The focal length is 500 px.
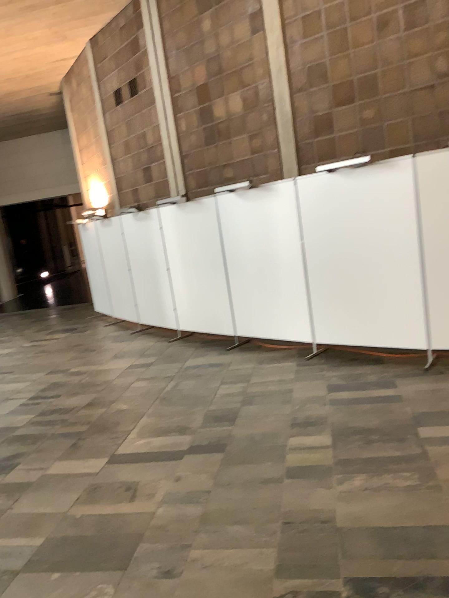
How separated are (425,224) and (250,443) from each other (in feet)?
8.29

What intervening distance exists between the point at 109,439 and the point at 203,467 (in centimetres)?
107

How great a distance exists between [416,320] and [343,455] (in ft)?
6.52

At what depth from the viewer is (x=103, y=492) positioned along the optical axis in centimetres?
328

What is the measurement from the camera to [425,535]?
2422 mm

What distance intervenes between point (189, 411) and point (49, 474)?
131 cm

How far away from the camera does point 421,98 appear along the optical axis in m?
4.64

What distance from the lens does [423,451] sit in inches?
126

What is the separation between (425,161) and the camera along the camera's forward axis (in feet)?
14.5

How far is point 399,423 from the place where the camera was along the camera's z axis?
364cm

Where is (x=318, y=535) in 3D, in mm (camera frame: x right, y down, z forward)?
(485, 1245, 2547)

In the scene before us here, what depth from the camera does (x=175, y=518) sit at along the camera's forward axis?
2875mm

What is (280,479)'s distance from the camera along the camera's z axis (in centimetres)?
313

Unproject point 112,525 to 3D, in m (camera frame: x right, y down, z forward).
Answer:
(-0.65, 1.36, 2.90)

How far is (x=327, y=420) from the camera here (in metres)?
3.86

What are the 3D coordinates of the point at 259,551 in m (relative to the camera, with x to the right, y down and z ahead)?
(0.18, 1.31, 2.50)
